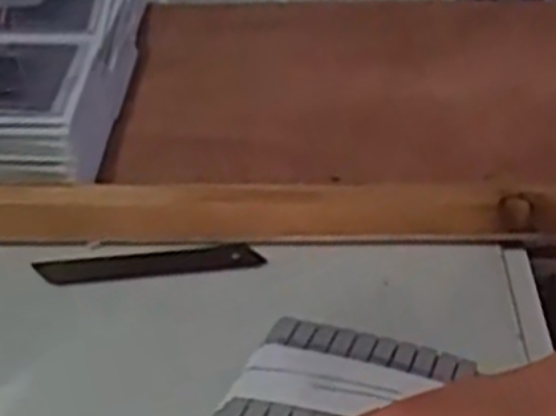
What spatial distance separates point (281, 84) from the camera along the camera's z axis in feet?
2.037

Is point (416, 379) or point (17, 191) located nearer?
point (416, 379)

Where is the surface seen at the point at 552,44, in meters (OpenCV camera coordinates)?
(0.173, -0.103, 0.645)

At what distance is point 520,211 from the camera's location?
1.565 feet

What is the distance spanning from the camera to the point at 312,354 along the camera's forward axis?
0.380 metres

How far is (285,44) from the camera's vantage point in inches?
26.42

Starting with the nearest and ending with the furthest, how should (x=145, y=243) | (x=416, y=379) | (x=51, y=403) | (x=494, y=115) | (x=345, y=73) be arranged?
(x=416, y=379), (x=51, y=403), (x=145, y=243), (x=494, y=115), (x=345, y=73)

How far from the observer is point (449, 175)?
504 mm

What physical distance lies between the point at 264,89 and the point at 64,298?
0.211 metres

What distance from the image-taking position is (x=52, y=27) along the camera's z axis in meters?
0.570

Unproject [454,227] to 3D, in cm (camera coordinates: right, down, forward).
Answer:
(8.4, 0.9, 47.9)

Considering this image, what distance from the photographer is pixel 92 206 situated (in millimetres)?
479

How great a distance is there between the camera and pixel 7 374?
0.413 meters

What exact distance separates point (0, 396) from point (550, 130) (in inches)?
12.82

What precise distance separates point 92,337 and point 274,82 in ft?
0.779

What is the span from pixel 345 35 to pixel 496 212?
0.257 meters

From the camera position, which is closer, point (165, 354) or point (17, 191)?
point (165, 354)

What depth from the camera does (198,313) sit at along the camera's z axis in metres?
0.450

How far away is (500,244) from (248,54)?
242 mm

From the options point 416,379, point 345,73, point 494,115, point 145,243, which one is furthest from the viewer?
point 345,73

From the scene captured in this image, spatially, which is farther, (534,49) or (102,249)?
(534,49)

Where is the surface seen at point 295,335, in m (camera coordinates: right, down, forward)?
(0.007, 0.049, 0.391)

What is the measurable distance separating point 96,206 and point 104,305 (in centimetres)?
5.2
